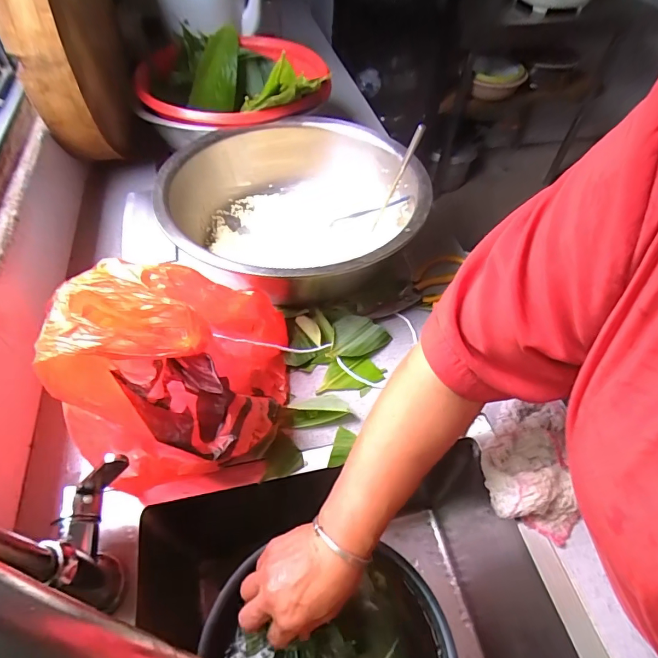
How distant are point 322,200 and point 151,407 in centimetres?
46.9

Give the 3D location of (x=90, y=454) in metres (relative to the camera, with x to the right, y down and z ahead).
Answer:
(-0.222, 0.116, 0.396)

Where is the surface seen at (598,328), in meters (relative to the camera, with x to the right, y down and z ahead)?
(0.155, 0.000, 0.250)

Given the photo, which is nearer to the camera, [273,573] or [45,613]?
[45,613]

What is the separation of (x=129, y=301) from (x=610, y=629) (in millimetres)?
483

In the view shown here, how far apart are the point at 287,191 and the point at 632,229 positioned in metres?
0.592

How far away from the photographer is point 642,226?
0.209 m

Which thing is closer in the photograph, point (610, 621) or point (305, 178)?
point (610, 621)

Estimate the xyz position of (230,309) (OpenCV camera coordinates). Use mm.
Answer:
(-106, -21, 462)

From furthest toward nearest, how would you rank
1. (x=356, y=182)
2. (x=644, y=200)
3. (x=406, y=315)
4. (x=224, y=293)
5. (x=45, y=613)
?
(x=356, y=182) > (x=406, y=315) > (x=224, y=293) > (x=644, y=200) > (x=45, y=613)

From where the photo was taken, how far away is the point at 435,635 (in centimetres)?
42.1

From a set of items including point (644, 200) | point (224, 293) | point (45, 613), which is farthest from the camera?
point (224, 293)

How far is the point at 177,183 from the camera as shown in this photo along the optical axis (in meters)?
0.647

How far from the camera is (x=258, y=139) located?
0.680m

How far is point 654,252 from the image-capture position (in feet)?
0.689

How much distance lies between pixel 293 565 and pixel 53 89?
0.645 metres

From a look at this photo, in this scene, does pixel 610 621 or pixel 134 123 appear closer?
pixel 610 621

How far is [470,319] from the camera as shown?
1.087ft

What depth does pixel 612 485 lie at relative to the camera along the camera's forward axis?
24.2 centimetres

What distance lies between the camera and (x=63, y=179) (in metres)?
0.661

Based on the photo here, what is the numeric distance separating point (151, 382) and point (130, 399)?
0.026m

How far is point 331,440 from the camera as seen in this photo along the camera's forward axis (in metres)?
0.474

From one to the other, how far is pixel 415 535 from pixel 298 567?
11.23 inches
